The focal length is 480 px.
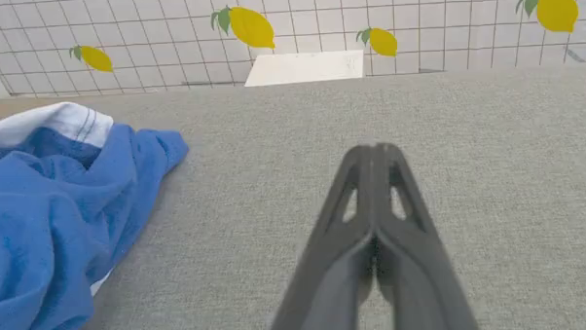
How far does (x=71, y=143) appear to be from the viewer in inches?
12.49

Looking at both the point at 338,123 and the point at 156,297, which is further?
the point at 338,123

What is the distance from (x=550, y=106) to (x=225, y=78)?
76.0 cm

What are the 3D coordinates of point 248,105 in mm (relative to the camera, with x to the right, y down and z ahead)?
(-38, -53, 422)

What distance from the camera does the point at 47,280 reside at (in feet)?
0.665

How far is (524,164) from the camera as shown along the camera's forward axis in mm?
300

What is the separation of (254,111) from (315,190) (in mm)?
126

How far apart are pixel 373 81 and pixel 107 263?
26.4 cm

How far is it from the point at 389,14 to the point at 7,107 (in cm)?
86.6

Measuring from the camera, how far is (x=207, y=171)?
0.353 metres

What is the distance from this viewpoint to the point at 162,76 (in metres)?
1.032

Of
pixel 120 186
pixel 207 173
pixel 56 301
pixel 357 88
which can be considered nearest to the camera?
pixel 56 301

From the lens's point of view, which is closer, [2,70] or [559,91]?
[559,91]

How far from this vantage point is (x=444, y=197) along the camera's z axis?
0.288 meters

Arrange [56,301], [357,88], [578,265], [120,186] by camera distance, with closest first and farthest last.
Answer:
[56,301], [578,265], [120,186], [357,88]

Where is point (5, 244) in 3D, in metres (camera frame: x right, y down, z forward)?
(-0.116, 0.032, 0.210)

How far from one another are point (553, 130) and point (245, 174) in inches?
8.72

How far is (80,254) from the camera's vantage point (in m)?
0.219

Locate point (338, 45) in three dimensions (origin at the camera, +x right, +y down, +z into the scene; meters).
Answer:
(0.089, -0.239, 0.929)

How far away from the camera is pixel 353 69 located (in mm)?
871

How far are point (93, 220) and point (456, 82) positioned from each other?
0.302 m

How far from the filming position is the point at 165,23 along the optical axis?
3.112ft

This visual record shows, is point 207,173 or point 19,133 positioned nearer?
point 19,133
